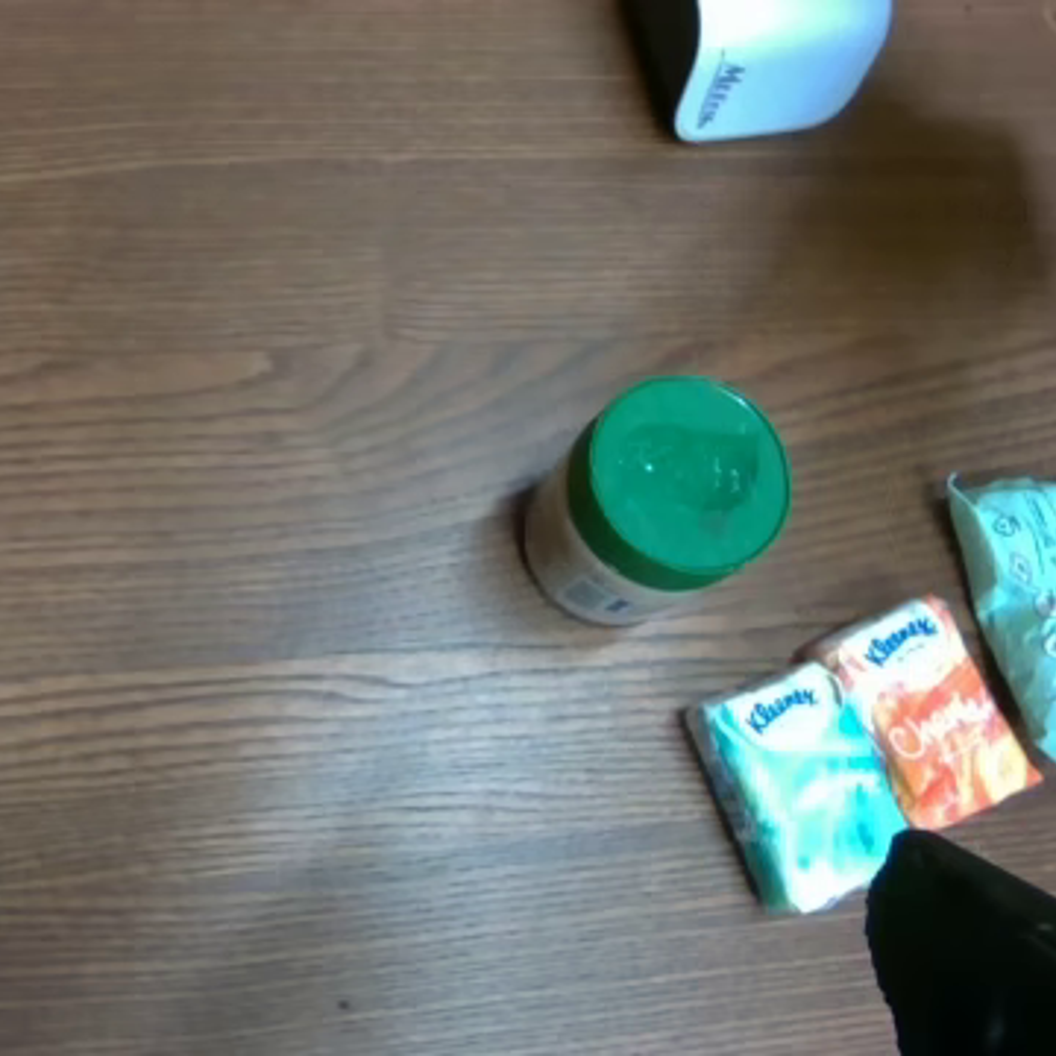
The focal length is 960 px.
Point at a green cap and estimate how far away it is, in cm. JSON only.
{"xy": [682, 459], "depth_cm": 29.2}
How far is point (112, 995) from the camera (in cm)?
30.6
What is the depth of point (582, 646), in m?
0.359
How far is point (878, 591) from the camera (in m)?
0.381
